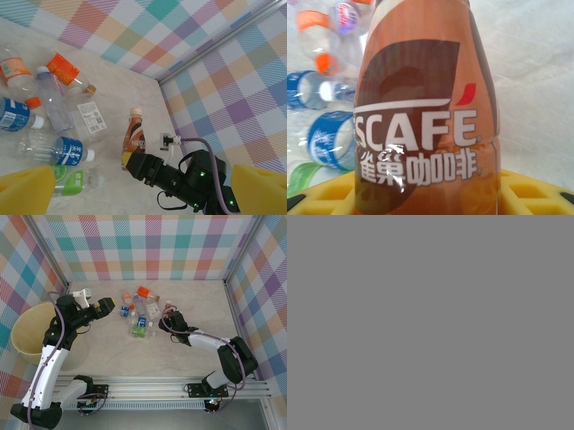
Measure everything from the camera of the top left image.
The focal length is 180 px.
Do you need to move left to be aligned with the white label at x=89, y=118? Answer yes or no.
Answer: yes
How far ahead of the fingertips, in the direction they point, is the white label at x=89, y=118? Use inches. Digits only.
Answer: 13.5
